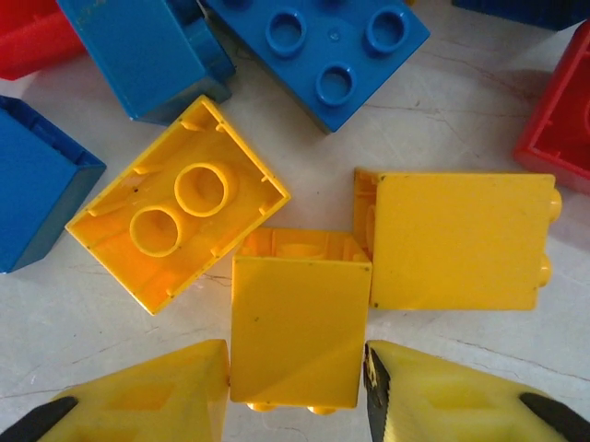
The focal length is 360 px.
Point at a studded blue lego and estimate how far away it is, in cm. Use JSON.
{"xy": [48, 172], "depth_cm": 9.4}
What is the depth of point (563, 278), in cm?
11.4
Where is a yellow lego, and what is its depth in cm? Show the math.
Pixel: (197, 191)
Edge pixels: (134, 161), (224, 253)
Size in pixels = √((224 - 134)² + (253 - 161)²) = 129 px
Actual size ≈ 3.1 cm
Depth = focal length · actual size / size in pixels = 360 · 3.1 / 129 = 8.7 cm
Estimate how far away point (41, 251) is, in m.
0.110
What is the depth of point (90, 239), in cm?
9.1
